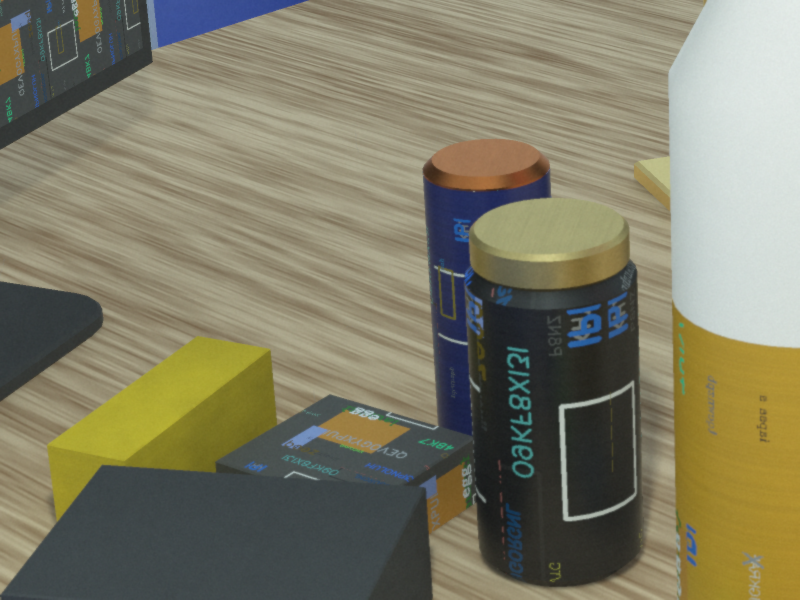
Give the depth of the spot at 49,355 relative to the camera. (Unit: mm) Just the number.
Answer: 1177
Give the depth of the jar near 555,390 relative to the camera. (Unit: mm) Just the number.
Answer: 922
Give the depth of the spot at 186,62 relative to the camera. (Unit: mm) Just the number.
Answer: 1605
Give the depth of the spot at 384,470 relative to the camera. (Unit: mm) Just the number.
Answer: 996
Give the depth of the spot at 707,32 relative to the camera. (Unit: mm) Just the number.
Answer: 780
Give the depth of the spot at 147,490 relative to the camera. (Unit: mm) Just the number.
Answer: 951
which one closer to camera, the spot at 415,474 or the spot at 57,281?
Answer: spot at 415,474
